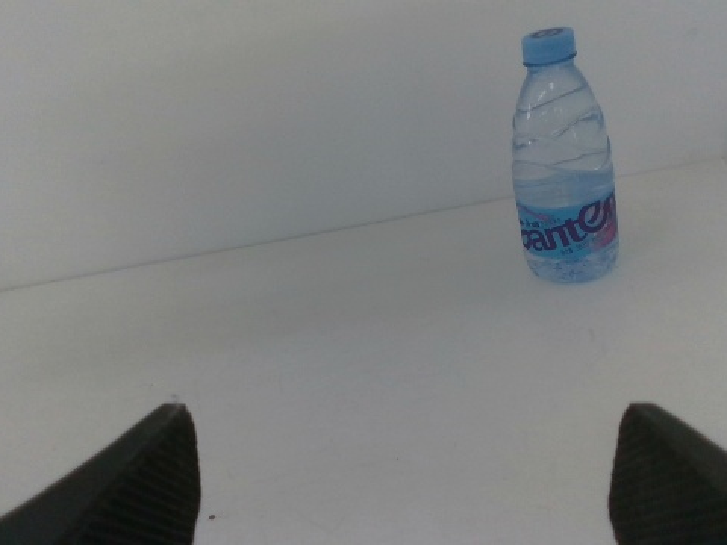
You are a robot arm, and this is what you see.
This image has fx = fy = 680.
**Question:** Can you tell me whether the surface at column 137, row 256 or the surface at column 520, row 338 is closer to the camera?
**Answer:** the surface at column 520, row 338

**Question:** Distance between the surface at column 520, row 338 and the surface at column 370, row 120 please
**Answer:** 256 mm

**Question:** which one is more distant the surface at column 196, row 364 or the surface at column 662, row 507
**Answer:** the surface at column 196, row 364

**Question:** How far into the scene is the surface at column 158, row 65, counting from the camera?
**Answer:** 581 mm

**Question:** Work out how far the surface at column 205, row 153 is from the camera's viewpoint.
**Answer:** 617 mm

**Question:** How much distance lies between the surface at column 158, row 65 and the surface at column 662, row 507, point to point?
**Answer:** 567 mm

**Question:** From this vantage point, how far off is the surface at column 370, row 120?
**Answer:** 591 mm

